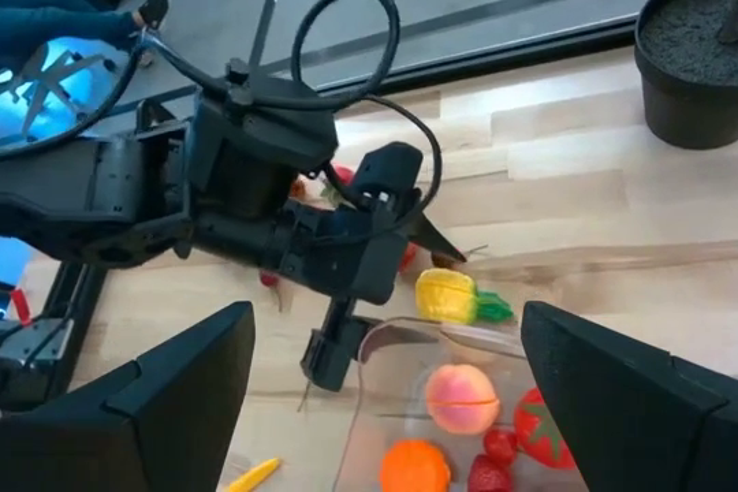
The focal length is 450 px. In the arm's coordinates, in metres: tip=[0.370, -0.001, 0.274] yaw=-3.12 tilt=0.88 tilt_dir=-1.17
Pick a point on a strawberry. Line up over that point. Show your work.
Strawberry: pixel (499, 442)
Going straight down, the gripper lands at: (517, 405)
Gap right in the picture ≈ -0.018 m
Gap up in the picture ≈ -0.023 m
Picture right, in the arm's axes = (cos(yaw), sin(yaw)) = (cos(-3.12), sin(-3.12)) = (-1.000, -0.022)
Picture up, in the arm's axes = (-sin(yaw), cos(yaw)) = (0.022, -1.000)
Move = gap right × picture right + gap up × picture up = -0.018 × (-1.000, -0.022) + (-0.023) × (0.022, -1.000) = (0.017, 0.023) m
New position = tip + move = (0.370, -0.001) + (0.017, 0.023) = (0.387, 0.022) m
Length of the move = √(0.017² + 0.023²) = 0.029 m
Lined up already (within 0.02 m)? 0.029 ≥ 0.02, so no
